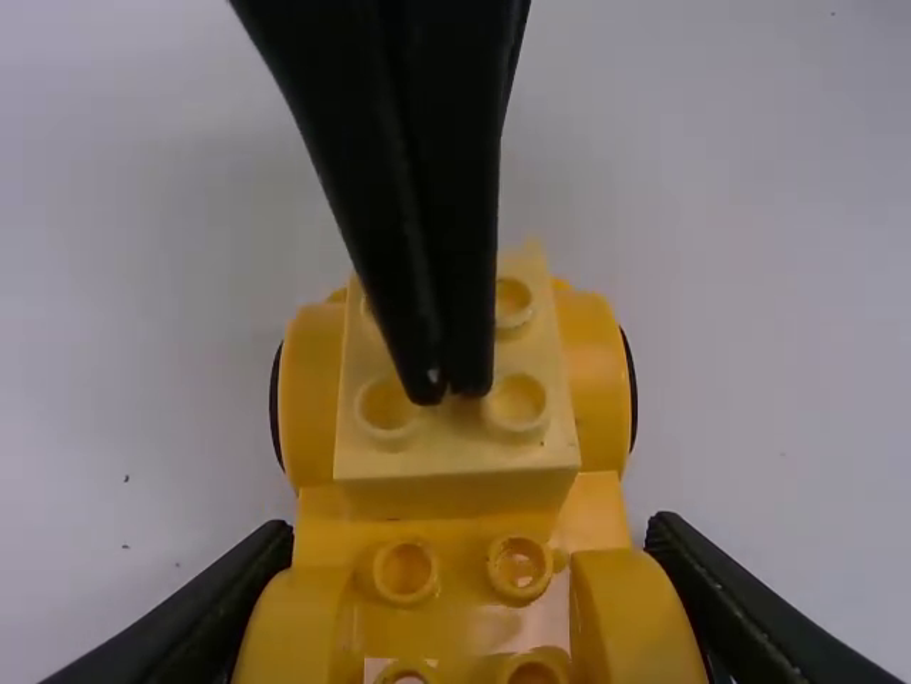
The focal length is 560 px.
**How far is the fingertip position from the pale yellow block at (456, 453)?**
0.03 m

